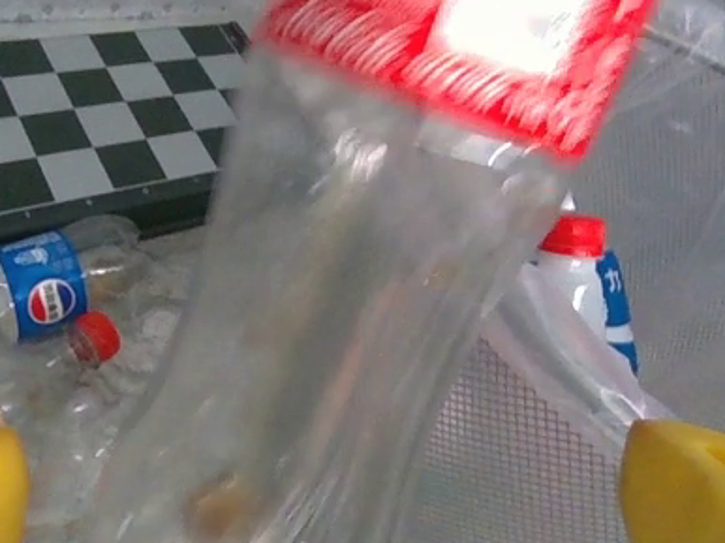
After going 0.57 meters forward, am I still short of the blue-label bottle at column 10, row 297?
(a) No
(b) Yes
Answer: (a) No
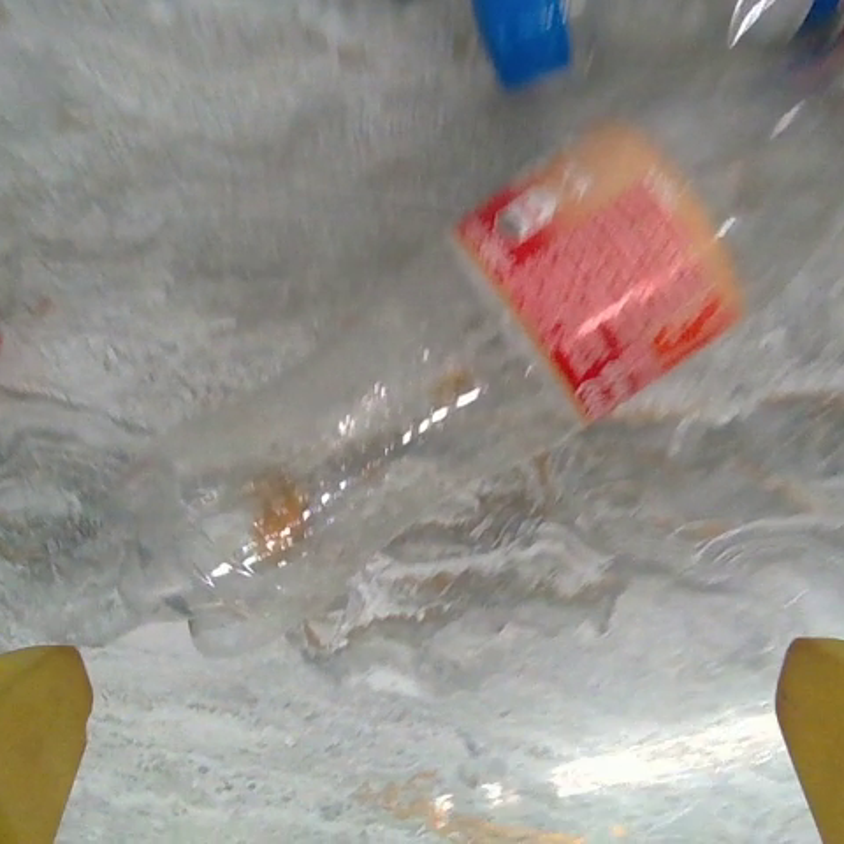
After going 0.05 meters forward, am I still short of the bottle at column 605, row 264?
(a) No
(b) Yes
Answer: (b) Yes
